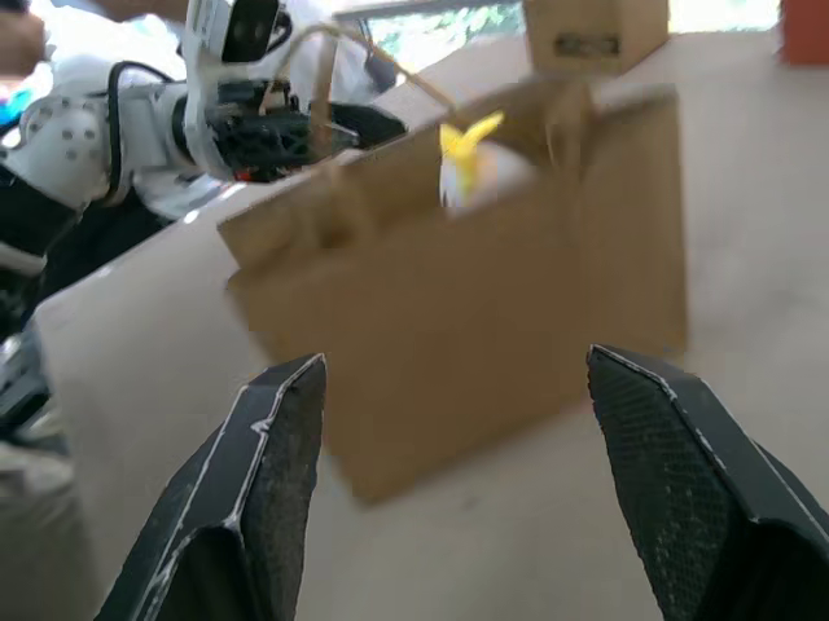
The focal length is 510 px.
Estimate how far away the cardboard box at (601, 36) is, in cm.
56.0
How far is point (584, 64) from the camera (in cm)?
57.7
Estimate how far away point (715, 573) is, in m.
0.062
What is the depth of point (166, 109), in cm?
33.3
